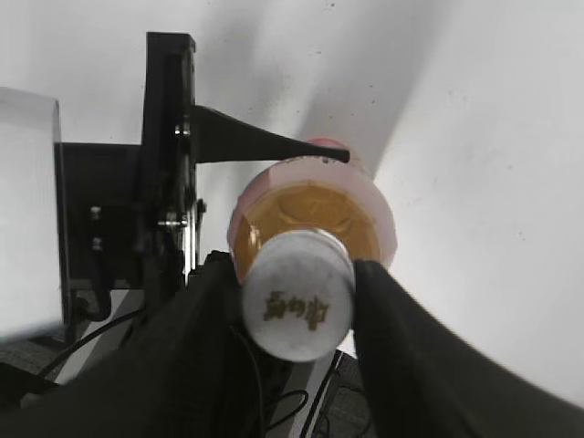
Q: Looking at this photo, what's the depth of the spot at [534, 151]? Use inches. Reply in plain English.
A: It's about 11.8 inches away.
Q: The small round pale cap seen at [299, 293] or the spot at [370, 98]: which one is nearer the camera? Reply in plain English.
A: The small round pale cap seen at [299, 293] is closer.
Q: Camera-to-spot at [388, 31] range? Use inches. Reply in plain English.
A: About 11.8 inches.
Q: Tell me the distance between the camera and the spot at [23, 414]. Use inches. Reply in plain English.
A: It's roughly 2.4 inches from the lens.
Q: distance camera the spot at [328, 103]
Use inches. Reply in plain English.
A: 12.3 inches.
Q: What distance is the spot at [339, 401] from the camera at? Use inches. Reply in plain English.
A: Its depth is about 49.2 inches.
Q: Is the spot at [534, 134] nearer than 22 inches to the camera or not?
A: Yes.
